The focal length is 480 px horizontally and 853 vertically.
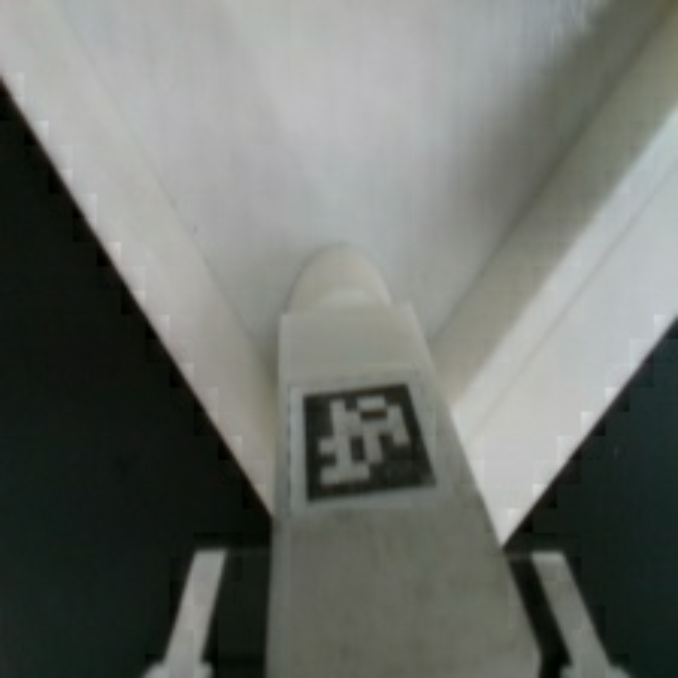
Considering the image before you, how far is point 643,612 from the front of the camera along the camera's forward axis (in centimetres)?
17.7

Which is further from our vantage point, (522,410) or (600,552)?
(600,552)

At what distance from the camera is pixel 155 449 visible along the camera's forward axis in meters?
0.146

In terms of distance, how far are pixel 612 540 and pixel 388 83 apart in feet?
0.398

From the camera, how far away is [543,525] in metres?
0.165

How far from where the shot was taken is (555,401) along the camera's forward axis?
12.2 cm

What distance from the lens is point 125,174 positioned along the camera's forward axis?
11.2 cm

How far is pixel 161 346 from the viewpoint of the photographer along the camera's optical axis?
0.459ft

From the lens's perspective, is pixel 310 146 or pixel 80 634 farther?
pixel 80 634

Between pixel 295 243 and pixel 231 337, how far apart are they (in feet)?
0.076

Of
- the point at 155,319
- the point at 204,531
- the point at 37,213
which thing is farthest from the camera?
the point at 204,531

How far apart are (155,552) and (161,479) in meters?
0.015

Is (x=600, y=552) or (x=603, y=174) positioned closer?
(x=603, y=174)

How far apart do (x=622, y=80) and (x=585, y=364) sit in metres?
0.049

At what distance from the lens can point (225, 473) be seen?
150 millimetres

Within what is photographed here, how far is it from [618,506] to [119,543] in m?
0.167

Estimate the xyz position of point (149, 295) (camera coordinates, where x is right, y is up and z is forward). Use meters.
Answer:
(-0.044, 0.005, 0.108)

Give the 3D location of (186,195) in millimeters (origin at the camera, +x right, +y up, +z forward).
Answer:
(-43, 21, 130)

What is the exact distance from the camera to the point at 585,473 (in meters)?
0.163

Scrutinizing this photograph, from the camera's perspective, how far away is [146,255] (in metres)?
0.107

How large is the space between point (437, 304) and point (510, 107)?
1.45 inches

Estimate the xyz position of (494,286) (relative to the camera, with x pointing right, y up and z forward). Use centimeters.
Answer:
(4.2, 0.7, 13.4)

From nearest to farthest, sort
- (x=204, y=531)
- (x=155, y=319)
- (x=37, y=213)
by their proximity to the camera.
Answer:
(x=155, y=319)
(x=37, y=213)
(x=204, y=531)
